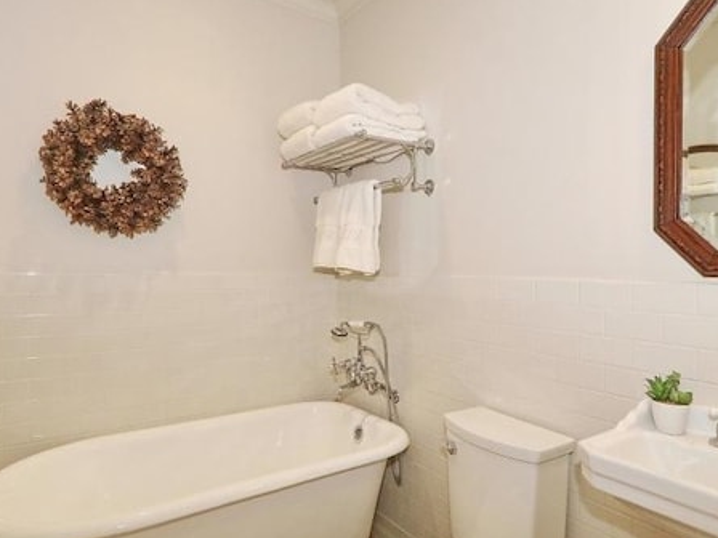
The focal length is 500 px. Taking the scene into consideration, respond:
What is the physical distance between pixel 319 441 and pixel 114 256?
1247mm

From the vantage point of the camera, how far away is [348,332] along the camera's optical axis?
2492 mm

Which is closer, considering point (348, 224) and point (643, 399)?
point (643, 399)

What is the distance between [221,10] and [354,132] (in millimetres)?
1074

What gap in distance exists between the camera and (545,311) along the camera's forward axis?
5.36 feet

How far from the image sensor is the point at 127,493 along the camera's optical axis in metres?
2.06

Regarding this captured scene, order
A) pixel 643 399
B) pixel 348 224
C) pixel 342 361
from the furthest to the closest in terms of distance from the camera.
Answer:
pixel 342 361
pixel 348 224
pixel 643 399

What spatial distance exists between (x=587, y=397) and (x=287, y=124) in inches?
68.5

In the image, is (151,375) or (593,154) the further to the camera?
(151,375)

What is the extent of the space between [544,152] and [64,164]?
5.89 ft

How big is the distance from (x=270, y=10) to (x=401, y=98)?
876 mm

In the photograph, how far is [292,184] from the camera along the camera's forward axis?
2.68 metres

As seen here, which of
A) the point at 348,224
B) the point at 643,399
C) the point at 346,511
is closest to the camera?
the point at 643,399

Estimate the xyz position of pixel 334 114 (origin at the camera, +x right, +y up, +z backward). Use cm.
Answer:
(-9, 62, -207)

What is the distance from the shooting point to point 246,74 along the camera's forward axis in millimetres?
2558

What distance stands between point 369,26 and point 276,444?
6.90ft

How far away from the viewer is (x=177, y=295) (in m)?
2.37

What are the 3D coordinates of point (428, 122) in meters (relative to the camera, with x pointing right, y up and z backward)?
(0.30, 0.62, -2.14)

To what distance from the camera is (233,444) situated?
7.57 feet

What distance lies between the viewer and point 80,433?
7.08 ft

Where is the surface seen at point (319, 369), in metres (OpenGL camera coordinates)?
(-0.21, -0.54, -2.73)

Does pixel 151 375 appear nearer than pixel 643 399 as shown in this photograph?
No

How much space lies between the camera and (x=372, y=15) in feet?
8.35
